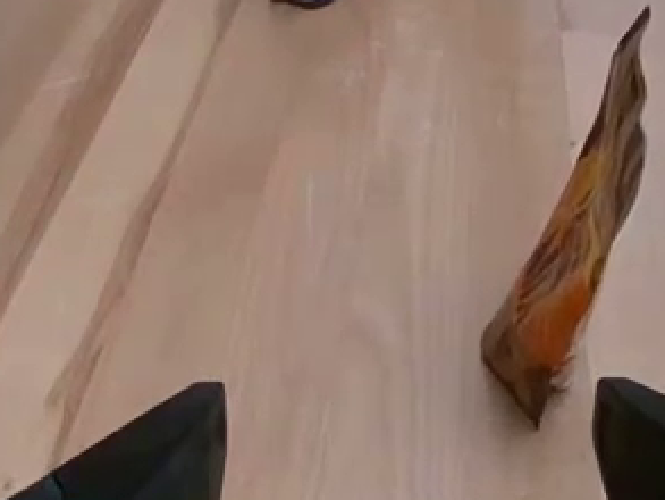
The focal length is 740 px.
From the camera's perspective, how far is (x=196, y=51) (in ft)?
1.362

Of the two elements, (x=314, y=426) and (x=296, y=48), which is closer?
(x=314, y=426)

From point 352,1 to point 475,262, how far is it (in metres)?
0.208

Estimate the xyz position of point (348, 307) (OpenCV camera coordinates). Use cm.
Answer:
(0.6, 2.3, 29.3)

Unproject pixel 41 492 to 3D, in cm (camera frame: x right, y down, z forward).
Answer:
(-2.8, 2.3, 7.0)

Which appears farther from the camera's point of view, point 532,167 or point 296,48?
point 296,48

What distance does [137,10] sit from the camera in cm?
44.7

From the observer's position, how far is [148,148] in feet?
1.193

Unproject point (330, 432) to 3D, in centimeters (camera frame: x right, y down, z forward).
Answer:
(-0.1, 6.5, 25.8)

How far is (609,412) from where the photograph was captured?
10.0 centimetres

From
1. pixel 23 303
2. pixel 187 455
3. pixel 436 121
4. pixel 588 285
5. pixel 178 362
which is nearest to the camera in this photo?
pixel 187 455

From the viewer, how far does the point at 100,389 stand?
27.4cm

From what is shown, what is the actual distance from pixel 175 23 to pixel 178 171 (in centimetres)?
12.8

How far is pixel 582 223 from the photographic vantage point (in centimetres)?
21.8

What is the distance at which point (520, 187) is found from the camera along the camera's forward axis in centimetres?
33.2

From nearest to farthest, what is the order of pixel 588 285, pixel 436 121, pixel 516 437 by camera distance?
pixel 588 285, pixel 516 437, pixel 436 121

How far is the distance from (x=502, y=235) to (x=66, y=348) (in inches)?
7.27

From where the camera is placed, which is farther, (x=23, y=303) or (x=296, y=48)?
(x=296, y=48)

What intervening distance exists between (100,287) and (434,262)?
0.140 m

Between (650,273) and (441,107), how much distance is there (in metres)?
0.133

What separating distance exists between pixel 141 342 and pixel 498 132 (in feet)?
0.634

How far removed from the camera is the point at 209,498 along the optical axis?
0.095 metres

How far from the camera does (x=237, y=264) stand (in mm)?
311
